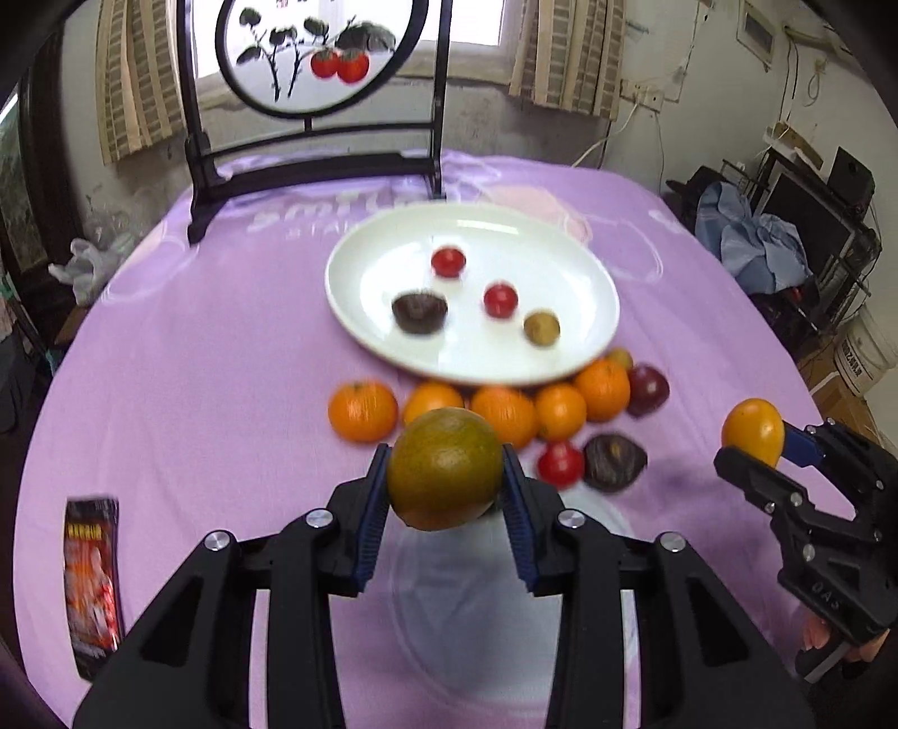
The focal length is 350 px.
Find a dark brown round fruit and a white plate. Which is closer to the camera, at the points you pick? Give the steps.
Dark brown round fruit: at (419, 312), depth ~ 25.0 cm
White plate: at (381, 262), depth ~ 32.0 cm
Depths: 25.0 < 32.0
Answer: dark brown round fruit
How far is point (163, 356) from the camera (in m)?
0.237
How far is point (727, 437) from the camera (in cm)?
12.3
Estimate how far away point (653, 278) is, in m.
0.350
